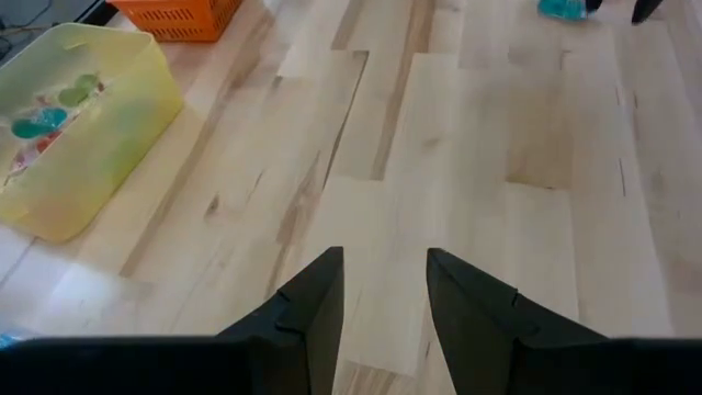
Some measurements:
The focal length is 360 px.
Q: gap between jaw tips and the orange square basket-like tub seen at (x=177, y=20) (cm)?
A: 39.5 centimetres.
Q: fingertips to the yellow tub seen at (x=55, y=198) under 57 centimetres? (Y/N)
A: Y.
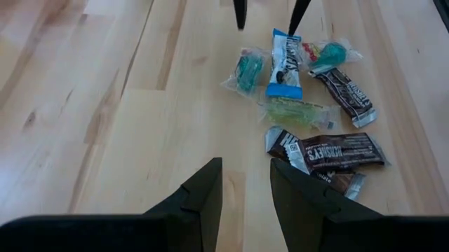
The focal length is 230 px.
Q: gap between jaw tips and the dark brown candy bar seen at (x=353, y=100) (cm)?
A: 15.9 centimetres.
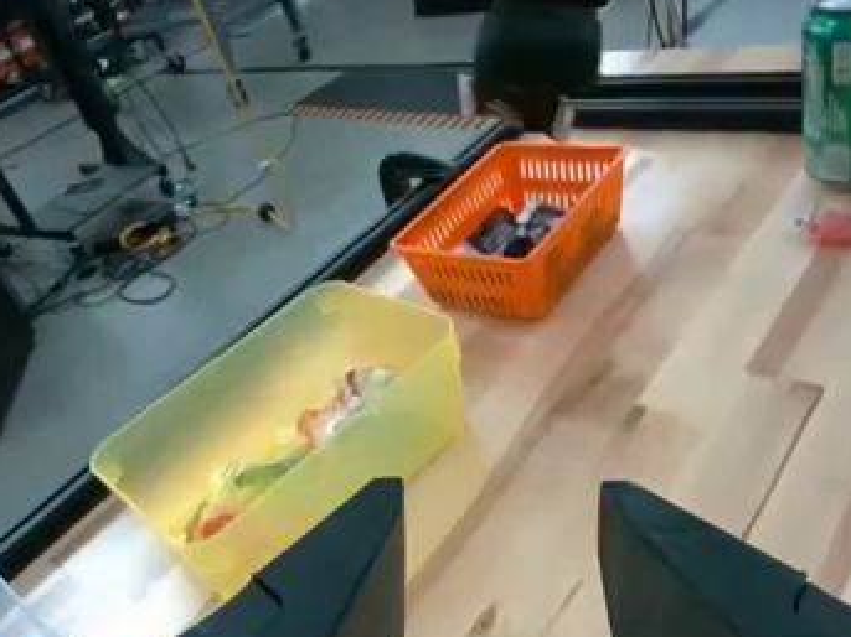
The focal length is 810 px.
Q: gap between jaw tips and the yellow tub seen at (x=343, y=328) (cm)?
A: 41.5 centimetres.
